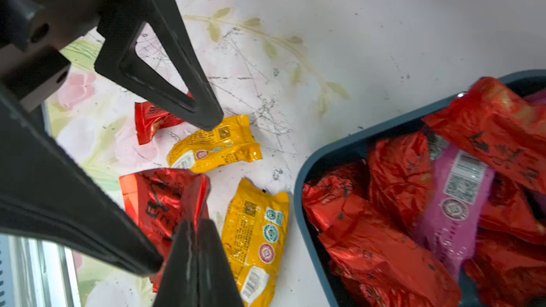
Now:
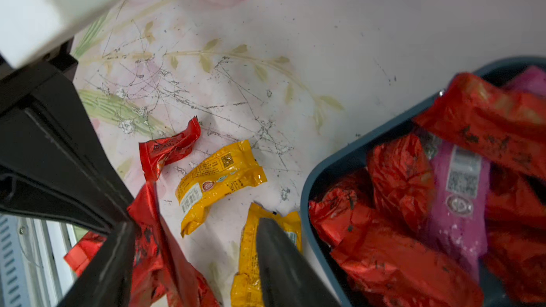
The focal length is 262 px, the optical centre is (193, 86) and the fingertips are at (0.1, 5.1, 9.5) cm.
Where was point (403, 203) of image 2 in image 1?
[400, 199]
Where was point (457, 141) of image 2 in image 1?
[465, 146]
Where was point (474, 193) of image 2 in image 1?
[471, 199]
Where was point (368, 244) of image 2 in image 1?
[358, 233]
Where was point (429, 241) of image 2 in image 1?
[418, 239]
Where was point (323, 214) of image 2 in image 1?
[315, 199]
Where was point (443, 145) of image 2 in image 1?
[448, 148]
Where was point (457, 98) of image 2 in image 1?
[476, 103]
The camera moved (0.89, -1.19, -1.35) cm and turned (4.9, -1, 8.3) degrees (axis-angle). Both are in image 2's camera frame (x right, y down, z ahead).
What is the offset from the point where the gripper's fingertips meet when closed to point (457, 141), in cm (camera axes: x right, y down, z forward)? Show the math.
In image 1: (465, 146)
Lens distortion: small
Corrected for the turn = (465, 146) rotated by (-4.9, 1, -8.3) degrees = (487, 129)
Shift in x = 487 - 457 = 30 px
Pixels from centre = 487 - 193 = 294 px
Depth = (focal length * move right - pixels from centre * move ahead) / shift = (262 * 0.89 - 294 * (-1.35)) / 30 = (233.18 - (-396.9)) / 30 = 630.08 / 30 = 21.0 cm
Right of the camera ≈ 21.3 cm
Down from the camera ≈ 4.1 cm
Offset = (right, down, depth) - fingertips = (21.3, 4.1, 21.0) - (0.1, 5.1, 9.5) = (21.2, -1.0, 11.5) cm
Is that point where the fingertips would close? no
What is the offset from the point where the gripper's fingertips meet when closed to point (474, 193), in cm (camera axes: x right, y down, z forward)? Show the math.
In image 1: (471, 199)
Lens distortion: small
Corrected for the turn = (471, 199) rotated by (-4.9, 1, -8.3) degrees = (507, 184)
Shift in x = 507 - 474 = 33 px
Pixels from centre = 507 - 193 = 314 px
Depth = (focal length * move right - pixels from centre * move ahead) / shift = (262 * 0.89 - 314 * (-1.35)) / 33 = (233.18 - (-423.9)) / 33 = 657.08 / 33 = 19.9 cm
Right of the camera ≈ 21.4 cm
Down from the camera ≈ 7.6 cm
Offset = (right, down, depth) - fingertips = (21.4, 7.6, 19.9) - (0.1, 5.1, 9.5) = (21.3, 2.5, 10.4) cm
Is that point where the fingertips would close? no
